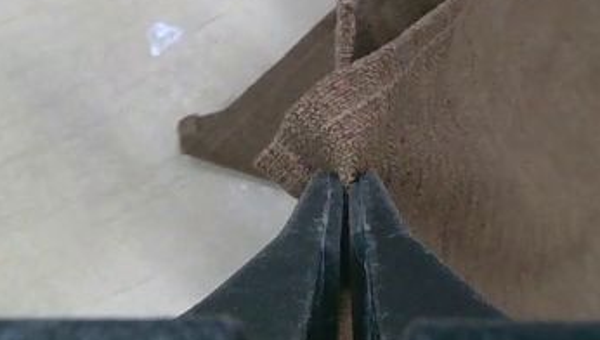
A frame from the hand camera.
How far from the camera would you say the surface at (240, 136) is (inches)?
~13.0 in.
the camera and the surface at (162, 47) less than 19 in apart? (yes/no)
Yes.
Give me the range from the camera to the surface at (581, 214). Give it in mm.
~276 mm.
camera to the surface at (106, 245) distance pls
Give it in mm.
~341 mm.
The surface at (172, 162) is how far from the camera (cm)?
~34.5 cm.
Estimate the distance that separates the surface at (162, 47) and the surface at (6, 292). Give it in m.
~0.128 m.
